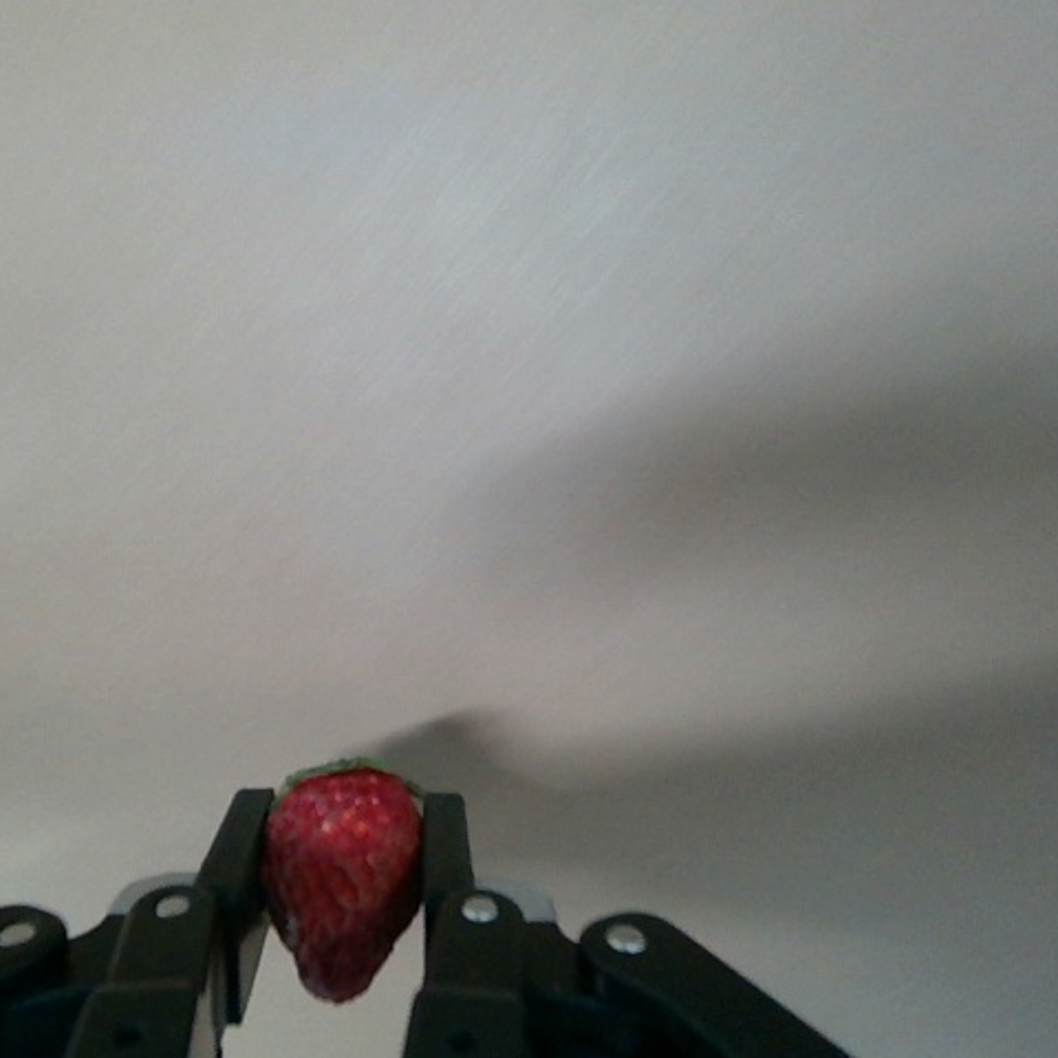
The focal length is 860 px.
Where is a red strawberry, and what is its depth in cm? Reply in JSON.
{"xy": [342, 858], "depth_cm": 12.7}
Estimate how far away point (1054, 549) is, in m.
0.13
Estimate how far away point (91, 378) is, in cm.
18.8
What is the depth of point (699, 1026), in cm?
9.3
